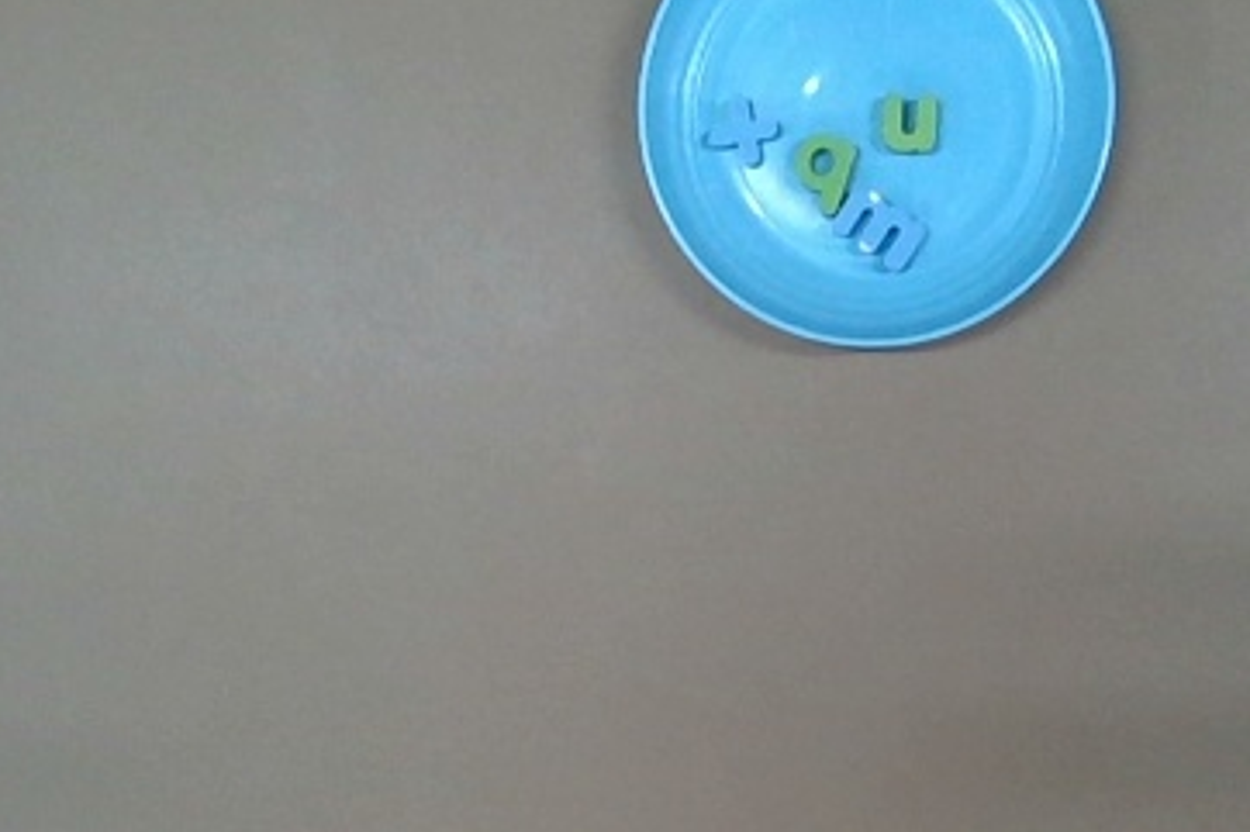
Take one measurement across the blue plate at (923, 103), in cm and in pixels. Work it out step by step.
Physical size ≈ 20.2 cm
Opposite edges: (637, 103), (1117, 103)
Apparent size = 1117 − 637 = 480 px
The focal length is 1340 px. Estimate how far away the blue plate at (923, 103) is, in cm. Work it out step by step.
Distance = focal length × physical size / apparent size = 1340 × 20.2 / 480 = 56.4 cm
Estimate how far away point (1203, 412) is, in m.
0.596
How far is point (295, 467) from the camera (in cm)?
62.2
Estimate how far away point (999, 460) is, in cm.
60.4
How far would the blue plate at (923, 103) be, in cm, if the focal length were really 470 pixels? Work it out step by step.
Distance = focal length × physical size / apparent size = 470 × 20.2 / 480 = 19.8 cm
